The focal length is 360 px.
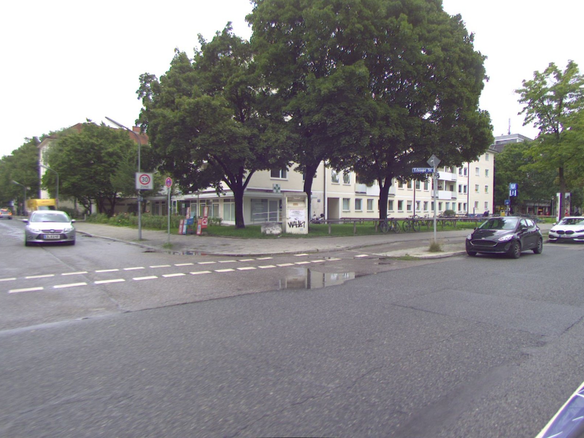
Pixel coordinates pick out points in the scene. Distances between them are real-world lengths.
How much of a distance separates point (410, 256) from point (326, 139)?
23.9 feet

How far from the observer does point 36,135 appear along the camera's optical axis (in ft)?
248

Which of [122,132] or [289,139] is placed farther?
[122,132]

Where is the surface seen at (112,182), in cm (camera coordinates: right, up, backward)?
(-1902, 374, -3871)

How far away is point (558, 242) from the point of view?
1869cm

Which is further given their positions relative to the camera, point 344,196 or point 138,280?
point 344,196

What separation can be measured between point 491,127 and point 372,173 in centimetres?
735

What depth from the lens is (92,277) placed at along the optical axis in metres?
8.40

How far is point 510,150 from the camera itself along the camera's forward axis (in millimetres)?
73613

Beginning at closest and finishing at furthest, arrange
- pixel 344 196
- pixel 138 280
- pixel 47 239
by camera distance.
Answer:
1. pixel 138 280
2. pixel 47 239
3. pixel 344 196

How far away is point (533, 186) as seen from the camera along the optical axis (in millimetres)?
70687

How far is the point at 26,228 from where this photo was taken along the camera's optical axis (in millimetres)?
15046

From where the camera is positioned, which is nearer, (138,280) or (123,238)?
(138,280)

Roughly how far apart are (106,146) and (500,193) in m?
75.8

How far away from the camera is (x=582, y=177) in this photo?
33.2 metres

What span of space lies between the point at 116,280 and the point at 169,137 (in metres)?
12.2

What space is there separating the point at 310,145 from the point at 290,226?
413 cm

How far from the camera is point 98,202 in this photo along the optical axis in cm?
4904

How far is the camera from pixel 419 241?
16955 mm

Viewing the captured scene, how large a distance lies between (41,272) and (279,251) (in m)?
7.44

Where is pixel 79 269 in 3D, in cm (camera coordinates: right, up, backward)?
(-552, -126, -951)

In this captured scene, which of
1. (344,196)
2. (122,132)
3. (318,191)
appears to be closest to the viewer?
(318,191)

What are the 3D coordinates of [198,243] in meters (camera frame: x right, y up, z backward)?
(-4.24, -1.07, -16.53)
